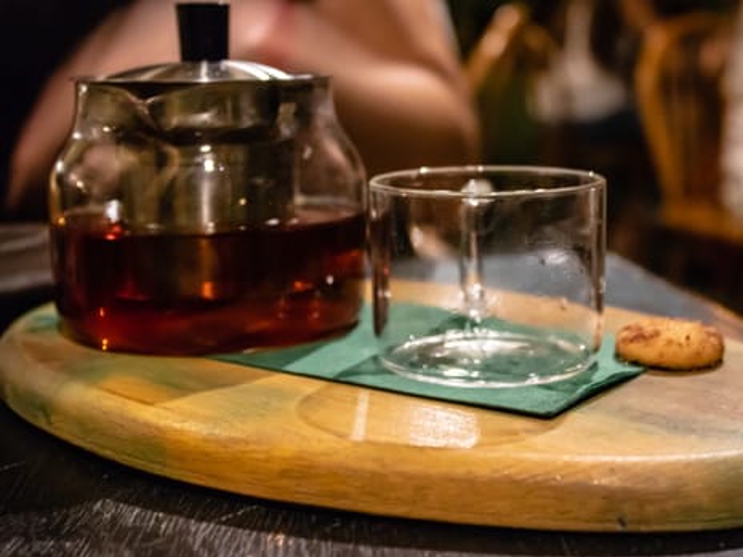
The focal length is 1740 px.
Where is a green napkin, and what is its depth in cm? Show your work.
Position in the image: (373, 375)
Edges: (213, 356), (636, 375)
Span in the image = √((636 − 213)² + (375 − 356)²) = 423 px
Real span ≈ 13.5 cm
Depth = focal length × real span / span in the image = 1740 × 13.5 / 423 = 55.5 cm
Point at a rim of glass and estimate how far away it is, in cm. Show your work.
Position in the image: (487, 170)
Edges: (369, 181), (604, 180)
Span in the image = √((604 − 369)² + (181 − 180)²) = 235 px
Real span ≈ 7.8 cm
Depth = focal length × real span / span in the image = 1740 × 7.8 / 235 = 57.8 cm
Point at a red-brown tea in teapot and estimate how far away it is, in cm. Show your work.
Position in the image: (210, 284)
Edges: (60, 290), (364, 271)
Span in the image = √((364 − 60)² + (290 − 271)²) = 305 px
Real span ≈ 10.1 cm
Depth = focal length × real span / span in the image = 1740 × 10.1 / 305 = 57.6 cm
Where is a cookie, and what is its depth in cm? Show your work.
Position in the image: (670, 343)
Edges: (617, 340), (722, 348)
Span in the image = √((722 − 617)² + (348 − 340)²) = 105 px
Real span ≈ 3.4 cm
Depth = focal length × real span / span in the image = 1740 × 3.4 / 105 = 56.3 cm
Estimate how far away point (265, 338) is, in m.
0.585
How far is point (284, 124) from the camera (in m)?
0.595
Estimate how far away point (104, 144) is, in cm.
59.9
